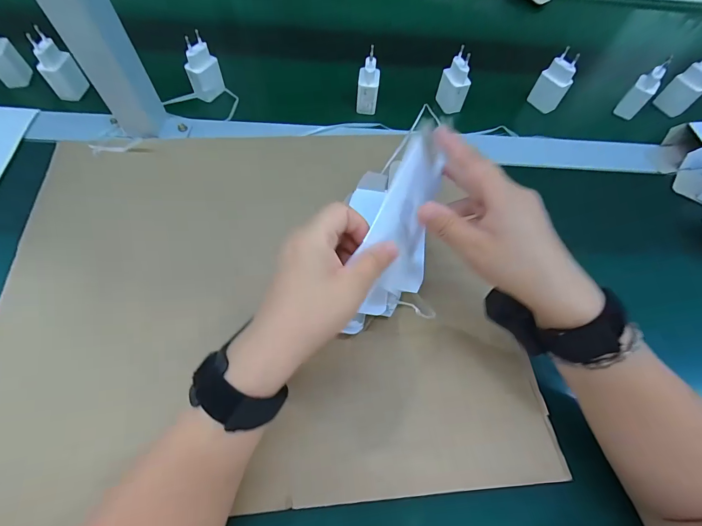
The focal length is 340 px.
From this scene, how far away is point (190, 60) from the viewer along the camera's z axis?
1.457 ft

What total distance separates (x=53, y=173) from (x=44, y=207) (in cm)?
4.5

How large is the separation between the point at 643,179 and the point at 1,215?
790 mm

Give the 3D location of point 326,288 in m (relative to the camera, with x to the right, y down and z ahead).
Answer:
(-0.015, 0.016, 0.210)

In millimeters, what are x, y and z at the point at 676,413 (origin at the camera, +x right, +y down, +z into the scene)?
(221, 103, 234)

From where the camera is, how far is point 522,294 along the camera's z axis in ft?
0.754

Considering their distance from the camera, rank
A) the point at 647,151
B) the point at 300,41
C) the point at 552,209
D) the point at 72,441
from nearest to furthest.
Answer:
the point at 72,441
the point at 647,151
the point at 552,209
the point at 300,41

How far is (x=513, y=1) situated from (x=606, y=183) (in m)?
0.449

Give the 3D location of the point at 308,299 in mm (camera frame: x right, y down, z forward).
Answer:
(-25, 22, 206)

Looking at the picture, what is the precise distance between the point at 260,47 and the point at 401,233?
0.716 m

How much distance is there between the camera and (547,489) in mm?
270

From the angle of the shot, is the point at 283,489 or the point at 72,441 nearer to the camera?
the point at 283,489

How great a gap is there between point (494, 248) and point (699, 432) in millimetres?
182

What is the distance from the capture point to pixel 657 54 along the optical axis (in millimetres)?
865

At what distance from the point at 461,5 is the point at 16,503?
98.7 cm

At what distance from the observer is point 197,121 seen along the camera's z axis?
449 millimetres

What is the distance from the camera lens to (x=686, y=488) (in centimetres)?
23.0

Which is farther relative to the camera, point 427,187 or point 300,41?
point 300,41

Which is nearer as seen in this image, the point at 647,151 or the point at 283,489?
the point at 283,489

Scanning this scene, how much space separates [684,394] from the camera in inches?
9.15

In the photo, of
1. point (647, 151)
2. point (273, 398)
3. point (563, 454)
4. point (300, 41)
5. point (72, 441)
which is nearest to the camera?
point (273, 398)

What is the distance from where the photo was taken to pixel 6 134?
1.422ft

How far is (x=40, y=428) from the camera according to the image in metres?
0.296
